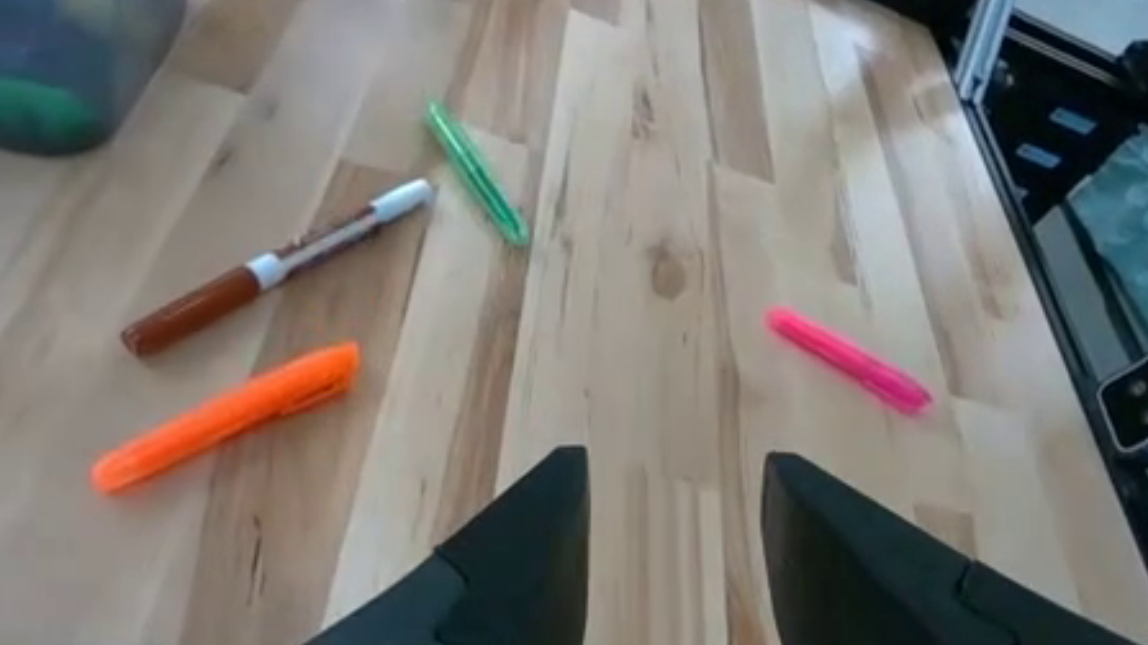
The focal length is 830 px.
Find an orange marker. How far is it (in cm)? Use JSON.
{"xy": [306, 381], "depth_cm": 27.4}
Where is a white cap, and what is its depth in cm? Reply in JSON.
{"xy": [409, 196], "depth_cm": 34.8}
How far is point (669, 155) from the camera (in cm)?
44.8
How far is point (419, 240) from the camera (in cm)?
34.3
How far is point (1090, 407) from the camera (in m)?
0.447
